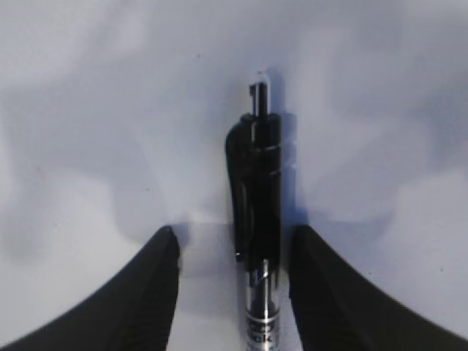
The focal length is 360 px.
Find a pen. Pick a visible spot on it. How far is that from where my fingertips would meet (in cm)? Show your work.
Where the fingertips would meet: pixel (232, 236), depth ≈ 12.1 cm
Pen: pixel (254, 139), depth ≈ 9.8 cm
Ahead = object depth - fingertip depth = 9.8 - 12.1 = -2.3 cm
Right of the fingertips ≈ 0.6 cm
Down from the fingertips ≈ -3.2 cm
Straight-line distance = sqrt(ahead^2 + right^2 + down^2) = sqrt((-2.3)^2 + 0.6^2 + (-3.2)^2) = 4.0 cm
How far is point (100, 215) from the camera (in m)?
0.120
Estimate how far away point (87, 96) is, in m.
0.106
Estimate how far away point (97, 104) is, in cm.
10.7
